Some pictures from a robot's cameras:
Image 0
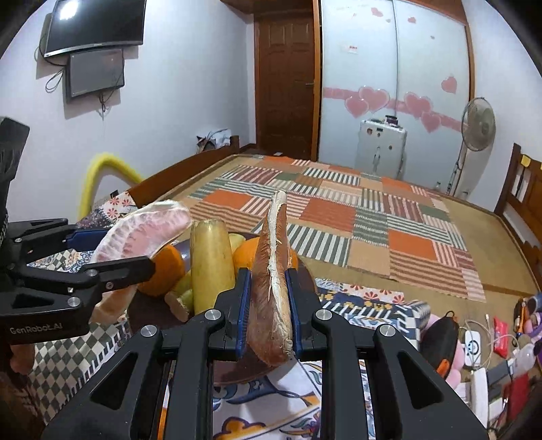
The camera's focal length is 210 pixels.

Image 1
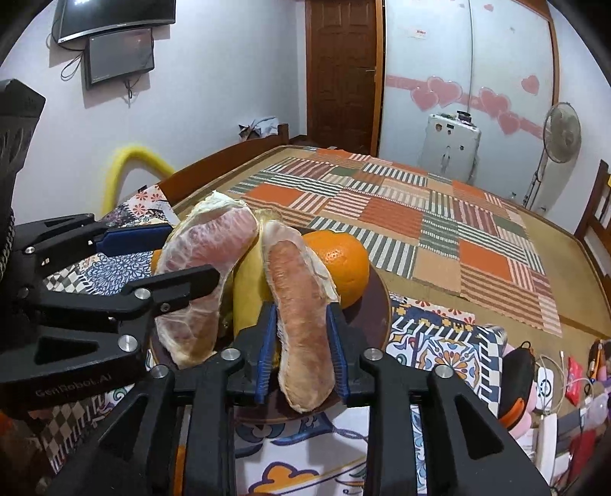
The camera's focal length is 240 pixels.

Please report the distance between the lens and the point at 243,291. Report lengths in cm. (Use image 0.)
9.6

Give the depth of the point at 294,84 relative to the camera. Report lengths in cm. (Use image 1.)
215.3

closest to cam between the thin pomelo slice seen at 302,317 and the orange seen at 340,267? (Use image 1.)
thin pomelo slice

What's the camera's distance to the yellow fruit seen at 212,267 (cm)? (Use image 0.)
16.0

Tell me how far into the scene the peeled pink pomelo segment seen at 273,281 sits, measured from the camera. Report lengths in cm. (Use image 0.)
9.7

